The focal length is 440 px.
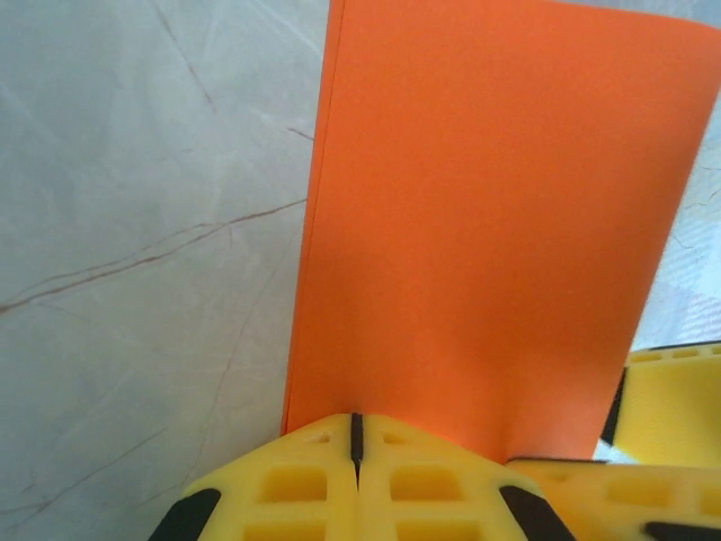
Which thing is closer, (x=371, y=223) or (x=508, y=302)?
(x=371, y=223)

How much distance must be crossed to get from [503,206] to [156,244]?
6.8 centimetres

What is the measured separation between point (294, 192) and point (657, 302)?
0.677 feet

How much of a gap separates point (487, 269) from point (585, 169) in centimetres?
3.3

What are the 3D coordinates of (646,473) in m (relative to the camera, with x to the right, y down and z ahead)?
(0.053, 0.037, 0.079)

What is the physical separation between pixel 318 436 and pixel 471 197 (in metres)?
0.054

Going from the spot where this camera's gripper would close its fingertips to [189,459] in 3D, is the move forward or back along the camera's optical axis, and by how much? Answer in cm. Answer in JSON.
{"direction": "back", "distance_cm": 2.1}

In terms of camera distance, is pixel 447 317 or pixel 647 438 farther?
pixel 647 438

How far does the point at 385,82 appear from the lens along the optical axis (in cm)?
7.1

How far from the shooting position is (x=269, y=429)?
8.0cm

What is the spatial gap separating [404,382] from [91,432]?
2.32 inches

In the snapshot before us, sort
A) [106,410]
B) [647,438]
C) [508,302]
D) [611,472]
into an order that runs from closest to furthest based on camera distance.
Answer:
[106,410]
[611,472]
[508,302]
[647,438]

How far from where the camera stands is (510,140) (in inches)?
3.48

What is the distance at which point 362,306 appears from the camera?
3.27 inches

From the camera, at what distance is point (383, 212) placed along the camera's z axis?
0.079 meters

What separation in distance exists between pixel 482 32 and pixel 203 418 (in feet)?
0.266

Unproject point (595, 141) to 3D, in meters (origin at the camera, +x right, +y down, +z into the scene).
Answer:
(0.055, -0.030, 0.099)

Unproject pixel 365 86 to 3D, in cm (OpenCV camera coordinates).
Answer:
(0.2, -2.9, 6.9)

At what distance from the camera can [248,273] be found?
0.068 metres

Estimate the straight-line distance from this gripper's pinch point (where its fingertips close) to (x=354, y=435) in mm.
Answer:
16

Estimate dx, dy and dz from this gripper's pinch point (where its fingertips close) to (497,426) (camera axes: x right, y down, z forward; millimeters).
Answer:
(37, 5, 23)

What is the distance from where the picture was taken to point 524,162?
0.302 feet

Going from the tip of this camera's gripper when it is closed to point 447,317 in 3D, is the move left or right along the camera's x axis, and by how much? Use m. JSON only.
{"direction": "right", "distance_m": 0.019}

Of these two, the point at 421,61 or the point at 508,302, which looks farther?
the point at 508,302

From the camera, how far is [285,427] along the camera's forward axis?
0.271ft

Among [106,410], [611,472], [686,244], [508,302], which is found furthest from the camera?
[686,244]

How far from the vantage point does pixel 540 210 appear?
99 millimetres
